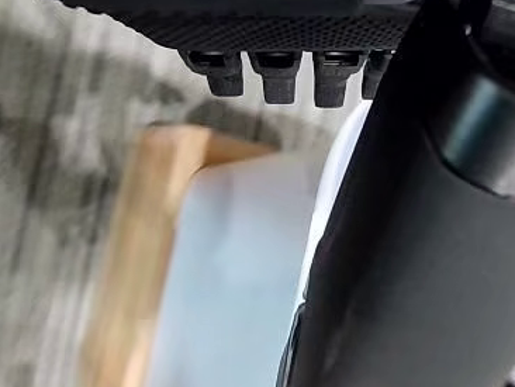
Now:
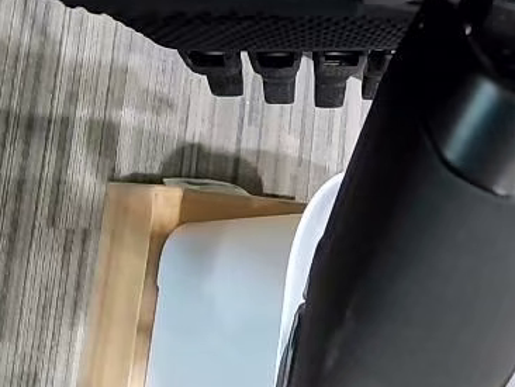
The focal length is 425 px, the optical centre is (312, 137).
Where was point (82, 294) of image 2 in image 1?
[98, 235]
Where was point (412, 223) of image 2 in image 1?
on the gripper
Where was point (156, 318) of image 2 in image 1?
[174, 258]
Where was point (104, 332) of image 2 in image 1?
[119, 272]
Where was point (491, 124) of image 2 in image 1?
on the gripper
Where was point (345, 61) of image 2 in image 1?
on the gripper
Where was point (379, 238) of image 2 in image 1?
on the gripper
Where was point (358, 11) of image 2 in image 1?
on the gripper
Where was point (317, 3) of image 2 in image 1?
on the gripper
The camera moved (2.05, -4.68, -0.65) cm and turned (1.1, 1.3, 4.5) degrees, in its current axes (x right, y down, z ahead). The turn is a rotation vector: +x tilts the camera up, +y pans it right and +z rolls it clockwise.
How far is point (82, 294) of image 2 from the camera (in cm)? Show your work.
Match in image 1: (98, 235)
Lens distortion: small
Without the rotation = (98, 235) rotated by (-1.1, -1.3, -4.5) degrees = (94, 262)
Disparity in y = 262 - 294 = -32 px
Pixels from centre = 262 - 137 = 125 px
Depth = (focal length × move down - pixels from centre × move ahead) / disparity = (425 × (-4.68) - 125 × (-0.65)) / (-32) = (-1989 - (-81.25)) / (-32) = -1907.75 / (-32) = 59.6 cm
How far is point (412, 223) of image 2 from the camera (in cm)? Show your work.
Match in image 1: it moves with the camera, so can't triangulate
Estimated depth ≈ 6.6 cm
